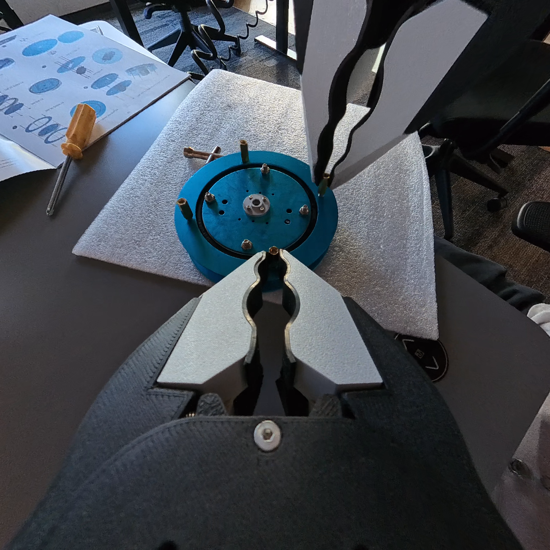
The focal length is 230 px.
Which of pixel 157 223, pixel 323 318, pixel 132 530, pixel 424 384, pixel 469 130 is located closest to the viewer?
pixel 132 530

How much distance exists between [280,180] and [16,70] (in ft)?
1.36

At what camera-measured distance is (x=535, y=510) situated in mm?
129

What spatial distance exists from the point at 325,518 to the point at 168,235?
199mm

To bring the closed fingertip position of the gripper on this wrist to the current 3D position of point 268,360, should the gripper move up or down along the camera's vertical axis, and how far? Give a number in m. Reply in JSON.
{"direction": "down", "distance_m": 0.071}

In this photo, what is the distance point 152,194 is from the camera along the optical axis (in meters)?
0.22

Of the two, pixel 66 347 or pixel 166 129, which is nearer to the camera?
pixel 66 347

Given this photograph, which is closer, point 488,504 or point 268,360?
point 488,504

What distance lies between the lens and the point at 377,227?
19.3 cm

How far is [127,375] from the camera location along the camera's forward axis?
0.07m

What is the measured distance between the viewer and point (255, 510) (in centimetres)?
4.0

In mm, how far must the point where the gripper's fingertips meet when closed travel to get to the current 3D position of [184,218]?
71

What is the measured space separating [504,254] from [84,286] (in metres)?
1.40

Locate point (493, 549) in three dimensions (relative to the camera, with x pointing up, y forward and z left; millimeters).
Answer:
(-46, 39, -37)

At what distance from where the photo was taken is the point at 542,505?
0.425 feet

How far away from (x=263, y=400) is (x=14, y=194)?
0.988 ft

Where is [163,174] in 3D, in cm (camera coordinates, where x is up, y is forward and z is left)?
(9.9, 22.7, 11.0)

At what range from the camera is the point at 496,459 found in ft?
0.41

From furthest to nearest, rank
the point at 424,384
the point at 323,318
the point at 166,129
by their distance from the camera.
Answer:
1. the point at 166,129
2. the point at 323,318
3. the point at 424,384

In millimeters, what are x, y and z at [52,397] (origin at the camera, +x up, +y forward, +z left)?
(-77, 146, 140)

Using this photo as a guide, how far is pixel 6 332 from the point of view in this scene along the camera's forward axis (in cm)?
16.4

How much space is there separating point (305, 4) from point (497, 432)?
23.8 centimetres

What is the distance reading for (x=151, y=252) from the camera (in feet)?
0.62

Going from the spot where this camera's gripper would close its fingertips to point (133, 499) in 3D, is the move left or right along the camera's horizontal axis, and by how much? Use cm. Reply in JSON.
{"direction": "left", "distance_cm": 2.5}

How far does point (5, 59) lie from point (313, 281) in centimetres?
53.0

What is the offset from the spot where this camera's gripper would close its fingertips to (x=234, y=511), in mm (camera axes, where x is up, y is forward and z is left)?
(-56, -112, 7)

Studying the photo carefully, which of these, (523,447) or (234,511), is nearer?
(234,511)
